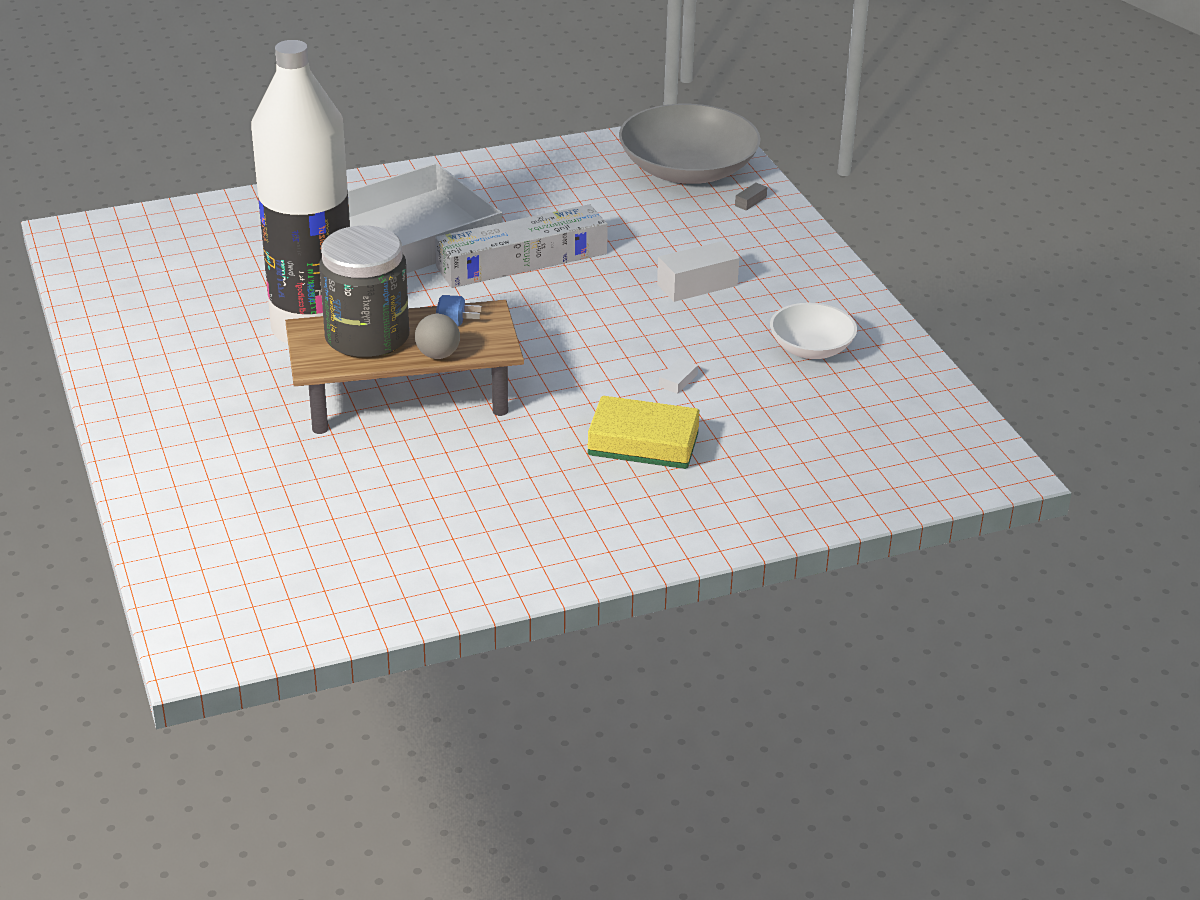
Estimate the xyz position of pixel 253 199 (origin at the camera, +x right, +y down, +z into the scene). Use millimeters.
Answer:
(-394, -285, 2260)

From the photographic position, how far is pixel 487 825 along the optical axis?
2.75m

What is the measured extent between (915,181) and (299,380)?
261.0 centimetres

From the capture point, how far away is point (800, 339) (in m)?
2.04

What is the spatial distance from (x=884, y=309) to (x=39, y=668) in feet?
5.00

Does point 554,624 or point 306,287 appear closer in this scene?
point 554,624

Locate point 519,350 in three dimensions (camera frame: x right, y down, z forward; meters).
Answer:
(-0.077, -0.095, 1.904)

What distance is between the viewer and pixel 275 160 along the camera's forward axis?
6.225 ft

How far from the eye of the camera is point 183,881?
8.728 feet

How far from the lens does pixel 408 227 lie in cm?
221.1

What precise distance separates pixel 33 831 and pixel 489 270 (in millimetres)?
1144

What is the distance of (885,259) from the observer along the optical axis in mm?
3976

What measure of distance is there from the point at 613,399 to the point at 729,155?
0.55 m

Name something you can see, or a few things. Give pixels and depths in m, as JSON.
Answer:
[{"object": "bowl", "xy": [689, 142], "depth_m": 2.374}, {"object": "box", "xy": [521, 245], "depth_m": 2.123}]

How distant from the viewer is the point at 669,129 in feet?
7.80

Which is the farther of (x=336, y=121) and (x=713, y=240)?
(x=713, y=240)

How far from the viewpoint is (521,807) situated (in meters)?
2.78

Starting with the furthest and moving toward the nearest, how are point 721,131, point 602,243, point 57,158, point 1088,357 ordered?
1. point 57,158
2. point 1088,357
3. point 721,131
4. point 602,243
